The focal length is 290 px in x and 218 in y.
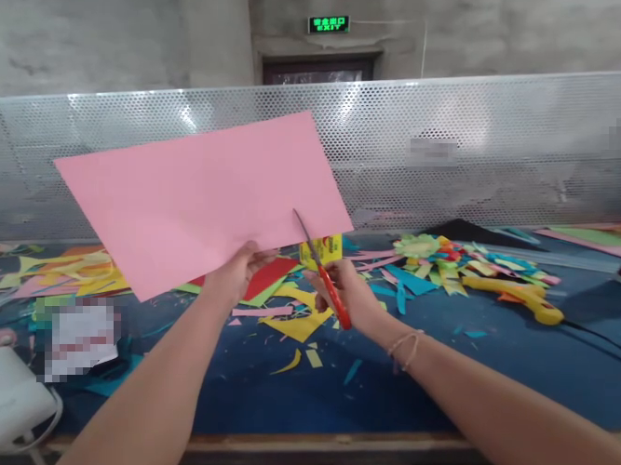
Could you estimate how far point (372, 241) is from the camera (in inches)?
30.61

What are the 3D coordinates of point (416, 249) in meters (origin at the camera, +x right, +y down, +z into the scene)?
(0.207, 0.044, 0.641)

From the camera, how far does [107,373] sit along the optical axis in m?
0.316

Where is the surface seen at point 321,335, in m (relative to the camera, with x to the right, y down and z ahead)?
(0.011, 0.179, 0.404)

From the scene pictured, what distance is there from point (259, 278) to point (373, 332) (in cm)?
27.9

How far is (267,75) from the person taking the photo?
7.515 ft

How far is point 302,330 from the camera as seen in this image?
0.412 metres

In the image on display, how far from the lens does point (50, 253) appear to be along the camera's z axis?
698mm

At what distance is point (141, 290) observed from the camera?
284mm

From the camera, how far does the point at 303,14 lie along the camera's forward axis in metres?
2.039

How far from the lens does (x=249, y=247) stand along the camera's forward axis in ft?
1.248

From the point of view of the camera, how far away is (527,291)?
0.523 m

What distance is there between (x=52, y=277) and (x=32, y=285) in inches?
1.35

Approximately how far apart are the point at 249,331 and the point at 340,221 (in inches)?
9.29

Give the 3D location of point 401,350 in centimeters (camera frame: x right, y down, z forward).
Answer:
(8.6, 15.4, 31.8)
